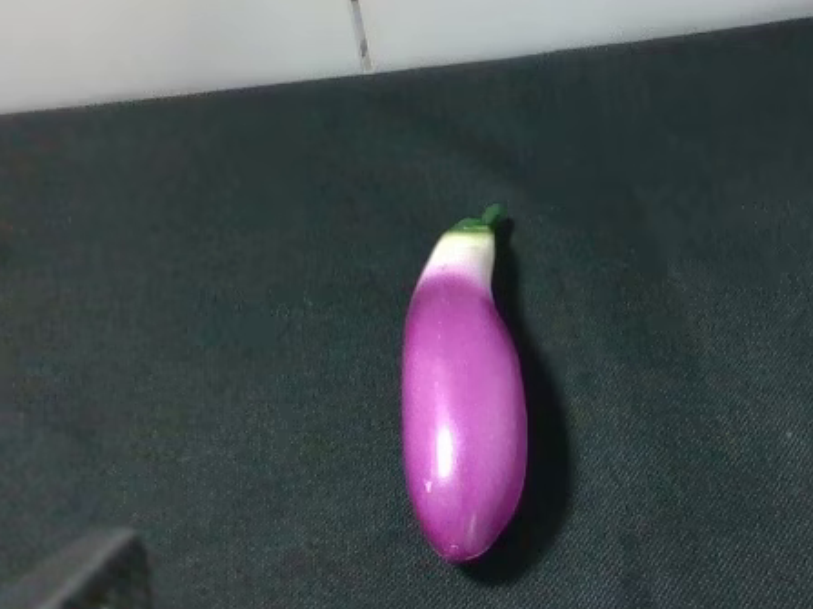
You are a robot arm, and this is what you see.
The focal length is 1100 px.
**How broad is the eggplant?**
50 mm

